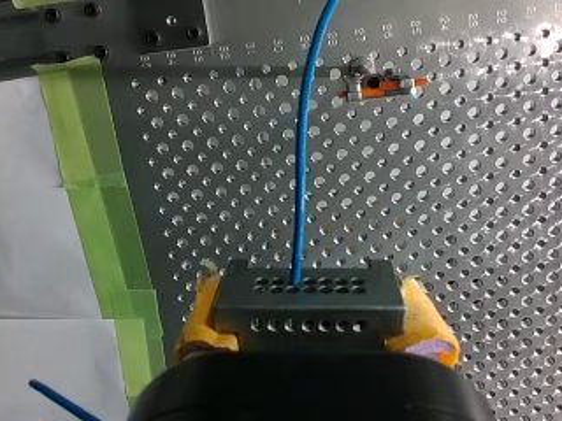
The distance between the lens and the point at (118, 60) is 40.5 cm.
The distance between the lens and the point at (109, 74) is 40.9 cm.
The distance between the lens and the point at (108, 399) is 50.1 cm.
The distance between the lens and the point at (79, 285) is 46.5 cm.
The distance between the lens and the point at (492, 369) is 45.6 cm.
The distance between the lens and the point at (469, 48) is 38.2 cm.
